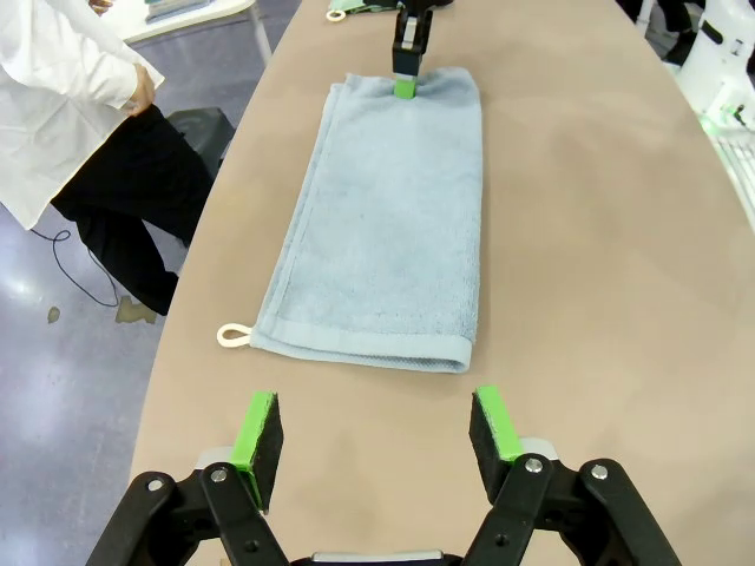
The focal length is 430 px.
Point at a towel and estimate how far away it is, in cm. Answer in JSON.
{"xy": [375, 282], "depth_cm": 34.7}
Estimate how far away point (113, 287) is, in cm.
147.6
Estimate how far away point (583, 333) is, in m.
0.308
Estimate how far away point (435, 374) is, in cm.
30.6
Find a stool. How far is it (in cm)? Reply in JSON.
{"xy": [205, 129], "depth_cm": 119.8}
